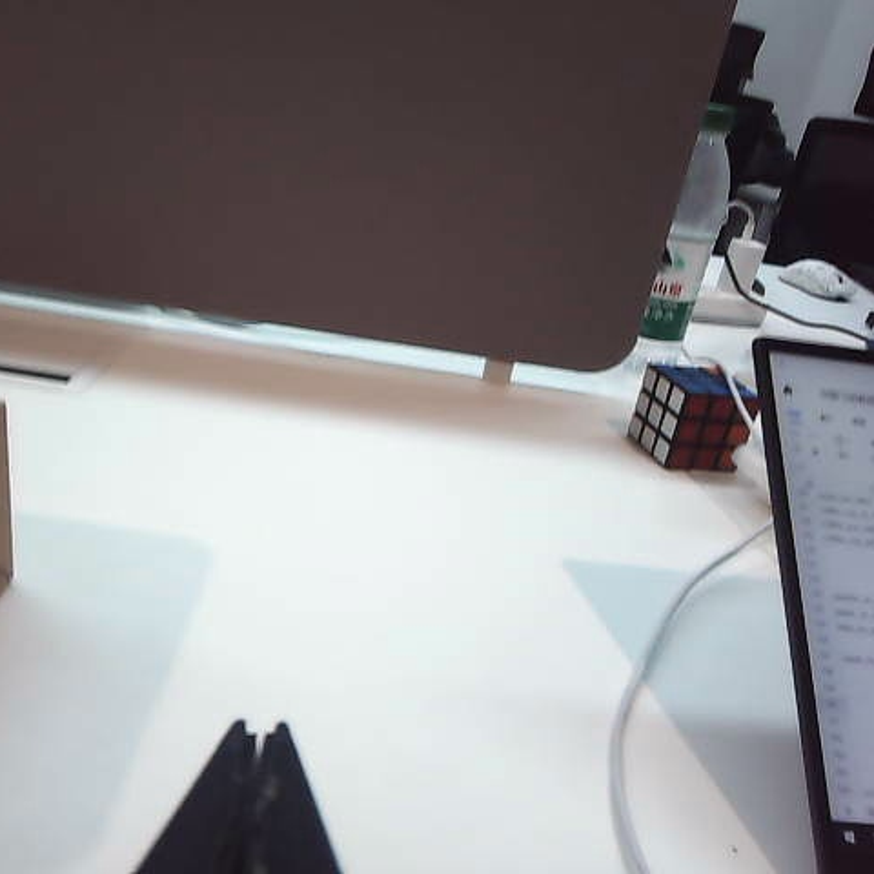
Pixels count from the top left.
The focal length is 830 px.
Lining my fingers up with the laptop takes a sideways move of 21 centimeters right.
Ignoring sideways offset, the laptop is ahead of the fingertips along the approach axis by 24 centimeters.
